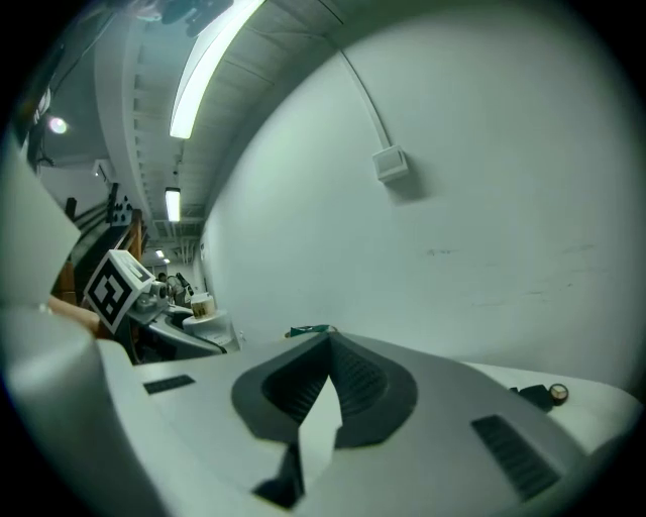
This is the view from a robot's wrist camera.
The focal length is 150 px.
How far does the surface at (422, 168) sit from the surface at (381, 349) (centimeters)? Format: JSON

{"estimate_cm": 46.5}

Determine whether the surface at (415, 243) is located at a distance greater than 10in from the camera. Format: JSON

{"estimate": true}

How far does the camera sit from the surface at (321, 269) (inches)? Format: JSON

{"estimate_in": 24.3}

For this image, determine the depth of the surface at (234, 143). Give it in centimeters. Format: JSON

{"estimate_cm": 130.2}

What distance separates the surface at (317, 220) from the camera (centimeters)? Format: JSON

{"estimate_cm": 61.1}

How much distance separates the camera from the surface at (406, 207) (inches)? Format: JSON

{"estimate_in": 15.3}

